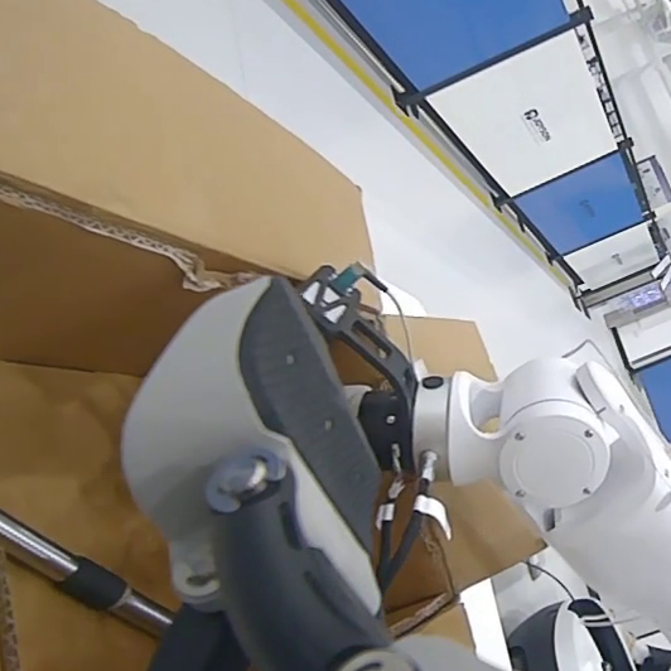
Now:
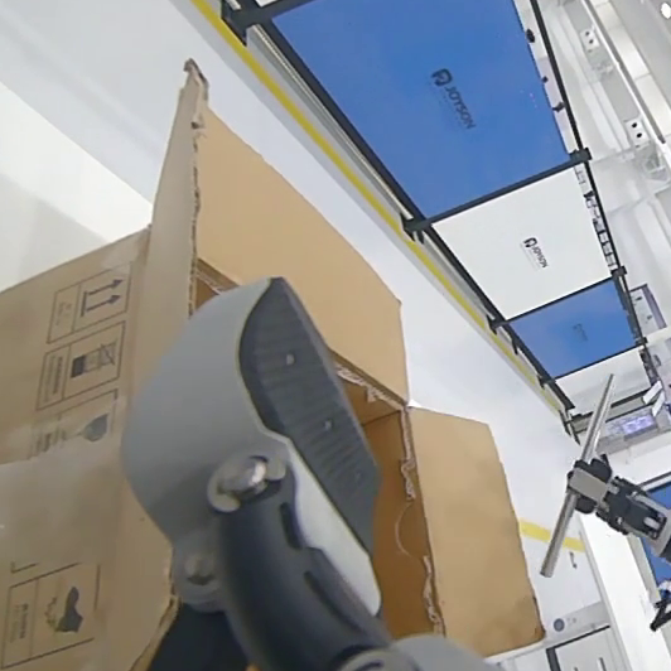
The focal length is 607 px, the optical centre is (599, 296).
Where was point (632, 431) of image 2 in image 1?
[641, 305]
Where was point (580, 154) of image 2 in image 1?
[581, 14]
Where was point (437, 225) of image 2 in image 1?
[431, 98]
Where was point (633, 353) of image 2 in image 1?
[641, 228]
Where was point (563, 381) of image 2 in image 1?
[571, 257]
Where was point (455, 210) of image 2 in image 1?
[450, 80]
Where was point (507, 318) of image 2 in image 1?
[511, 195]
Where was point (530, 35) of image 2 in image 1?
out of view
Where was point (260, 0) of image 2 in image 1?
out of view
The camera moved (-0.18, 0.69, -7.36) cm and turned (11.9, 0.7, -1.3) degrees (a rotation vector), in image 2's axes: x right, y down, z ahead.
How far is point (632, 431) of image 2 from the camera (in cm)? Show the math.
Same point in image 1: (641, 305)
Lens distortion: small
With the camera's turn undone = (641, 305) rotated by (-11.9, -0.7, 1.3) degrees = (633, 434)
Parallax in y = 434 − 431 = 3 px, too small to triangulate
Estimated depth ≈ 624.8 cm
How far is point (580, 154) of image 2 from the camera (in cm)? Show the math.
Same point in image 1: (581, 14)
Lens distortion: small
With the camera's turn undone = (581, 14) rotated by (-11.9, -0.7, 1.3) degrees = (580, 155)
Parallax in y = 155 − 154 = 1 px, too small to triangulate
Estimated depth ≈ 337.6 cm
